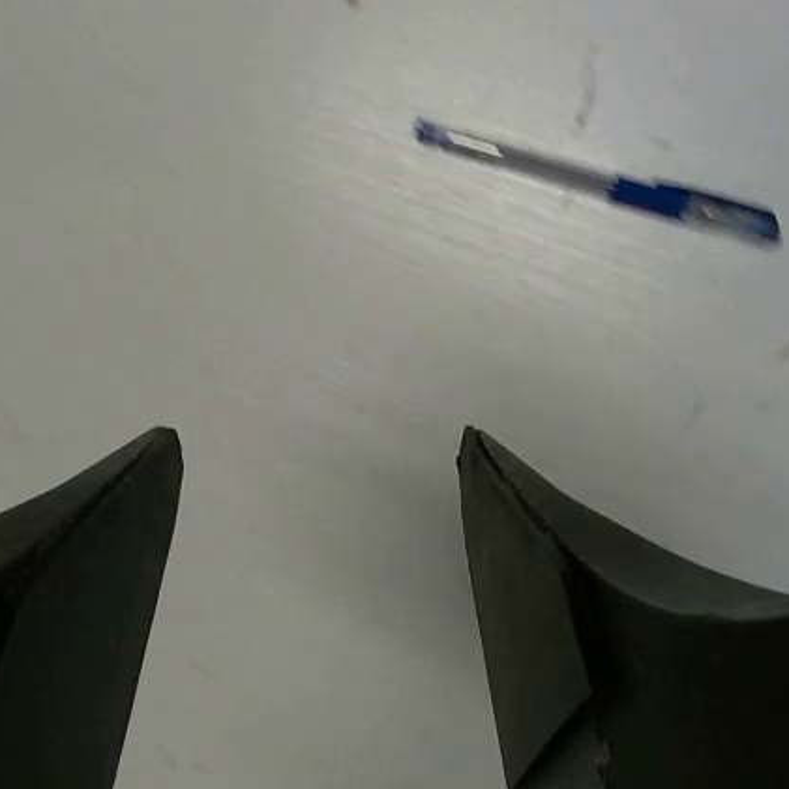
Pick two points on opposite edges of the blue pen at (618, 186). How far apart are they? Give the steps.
Physical size ≈ 15.0 cm
Edges: (414, 132), (779, 229)
Size in pixels = √((779 − 414)² + (229 − 132)²) = 378 px
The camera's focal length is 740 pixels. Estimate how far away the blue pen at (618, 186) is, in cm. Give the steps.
Distance from the camera = focal length × physical size / size in pixels = 740 × 15.0 / 378 = 29.4 cm
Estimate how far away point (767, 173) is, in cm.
28.3
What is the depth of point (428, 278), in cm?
32.1
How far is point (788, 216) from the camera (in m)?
0.283
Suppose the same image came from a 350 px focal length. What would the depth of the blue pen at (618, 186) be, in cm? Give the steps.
Distance from the camera = focal length × physical size / size in pixels = 350 × 15.0 / 378 = 13.9 cm
